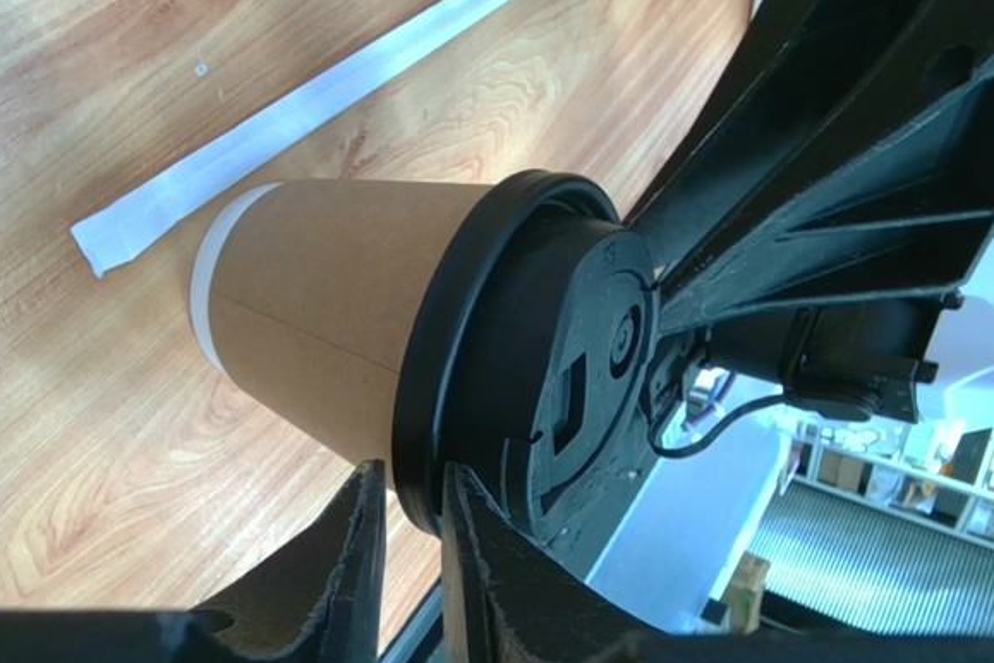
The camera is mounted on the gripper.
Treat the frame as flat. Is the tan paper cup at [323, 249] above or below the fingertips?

Above

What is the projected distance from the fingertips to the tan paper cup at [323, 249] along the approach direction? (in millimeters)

~52 mm

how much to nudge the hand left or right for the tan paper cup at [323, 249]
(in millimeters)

Left by 21 mm

